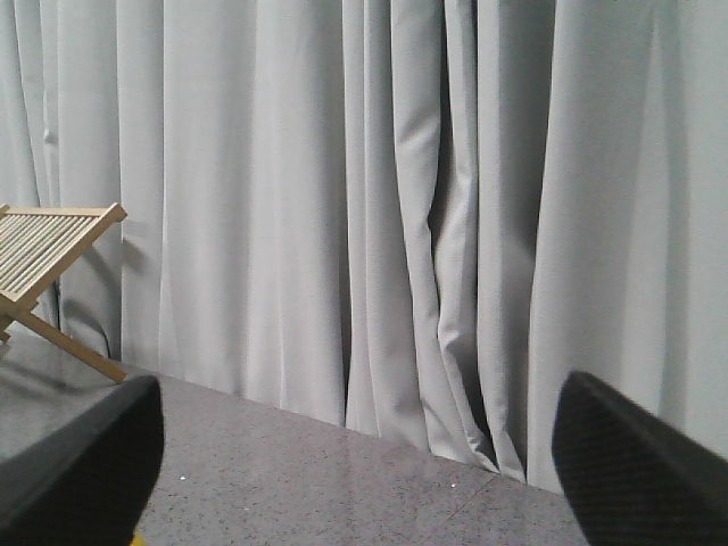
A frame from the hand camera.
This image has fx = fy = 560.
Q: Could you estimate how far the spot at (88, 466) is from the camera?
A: ~77 millimetres.
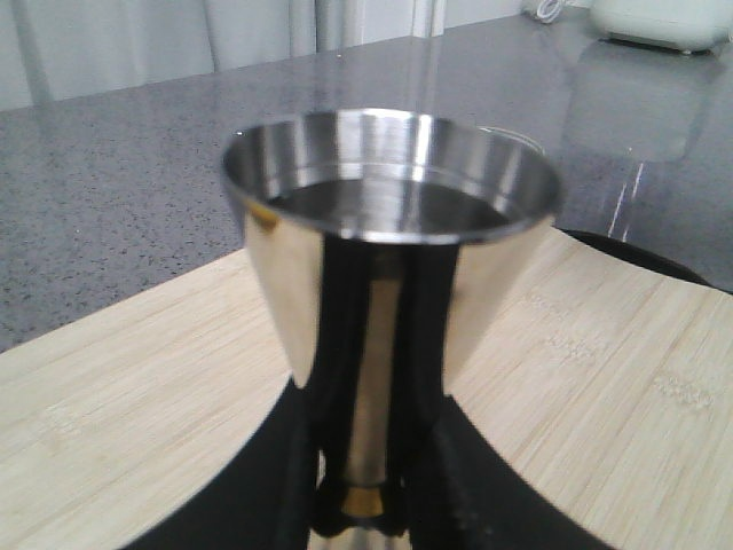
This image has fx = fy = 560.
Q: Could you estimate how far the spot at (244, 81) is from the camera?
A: ~587 millimetres.
